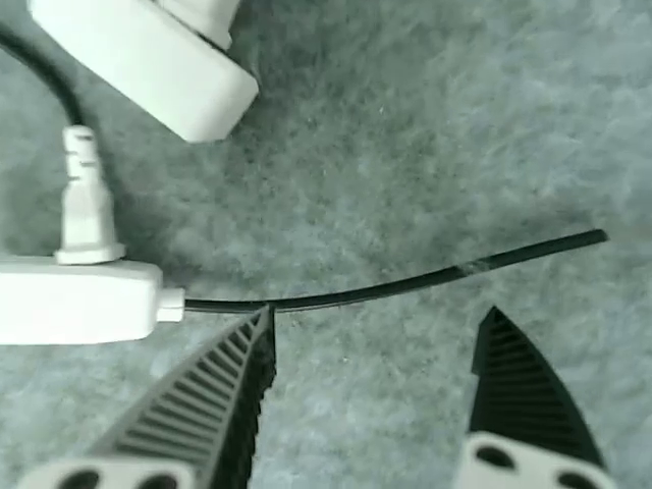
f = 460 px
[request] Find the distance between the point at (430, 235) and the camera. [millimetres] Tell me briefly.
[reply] The distance from the camera to the point at (430, 235) is 144mm.
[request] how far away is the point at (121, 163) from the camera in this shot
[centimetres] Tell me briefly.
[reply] Measured from the camera, the point at (121, 163) is 14cm away.
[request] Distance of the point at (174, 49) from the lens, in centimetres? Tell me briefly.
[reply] From where the picture was taken, the point at (174, 49) is about 10cm away.
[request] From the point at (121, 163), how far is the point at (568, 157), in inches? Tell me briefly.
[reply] The straight-line distance between the point at (121, 163) and the point at (568, 157) is 5in.
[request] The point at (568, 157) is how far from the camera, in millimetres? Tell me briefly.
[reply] Along the camera's viewing axis, the point at (568, 157) is 137mm out.
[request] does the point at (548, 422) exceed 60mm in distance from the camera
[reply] Yes.
